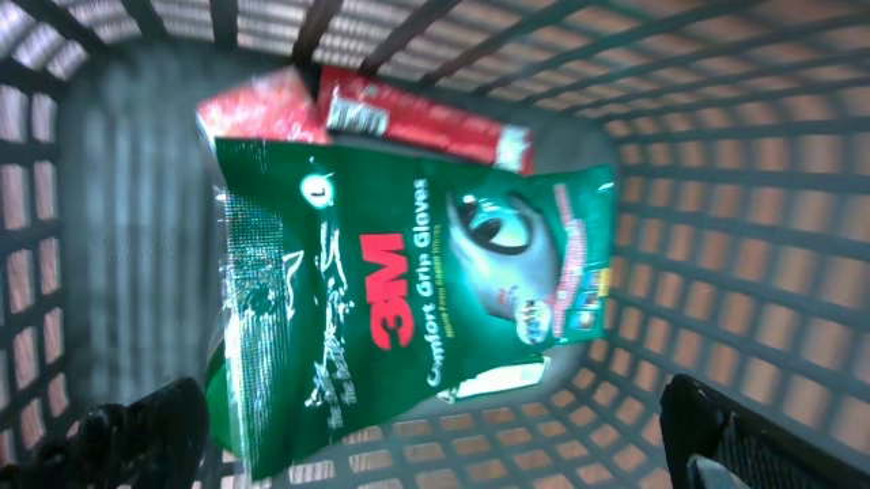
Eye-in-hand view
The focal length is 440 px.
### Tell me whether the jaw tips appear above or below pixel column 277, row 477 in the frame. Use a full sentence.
In the frame, the jaw tips are above pixel column 277, row 477.

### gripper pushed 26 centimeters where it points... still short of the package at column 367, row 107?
no

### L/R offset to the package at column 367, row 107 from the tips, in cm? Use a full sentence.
The lateral move that lines the hand up with the package at column 367, row 107 is 3.9 centimeters to the left.

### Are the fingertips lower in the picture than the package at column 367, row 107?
Yes.

